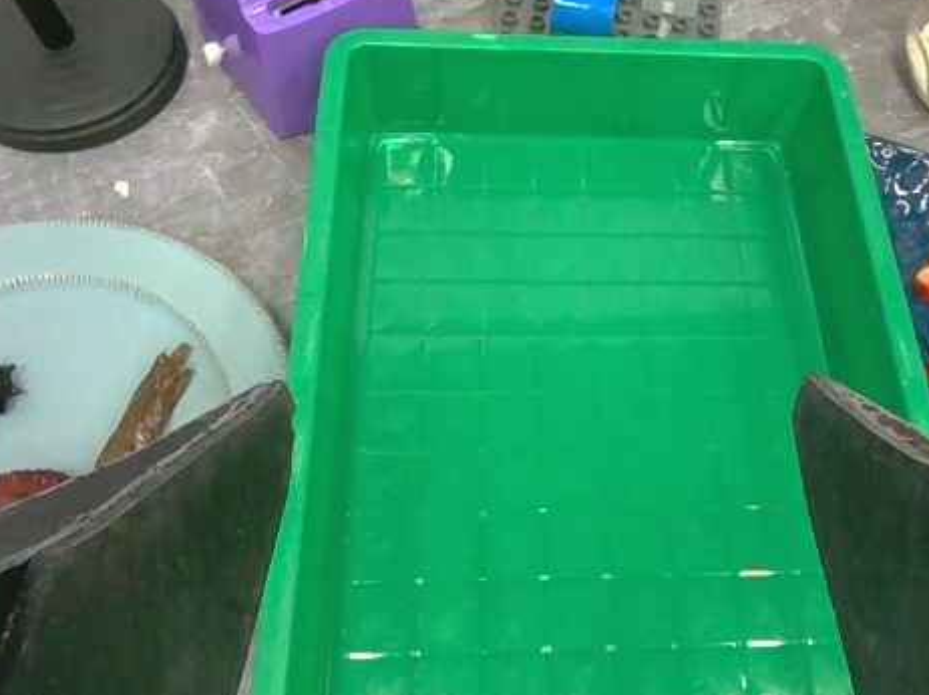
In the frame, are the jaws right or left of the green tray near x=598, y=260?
left
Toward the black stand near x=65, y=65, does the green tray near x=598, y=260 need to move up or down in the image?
up
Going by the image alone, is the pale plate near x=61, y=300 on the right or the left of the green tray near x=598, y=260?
left
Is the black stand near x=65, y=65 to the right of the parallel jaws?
no
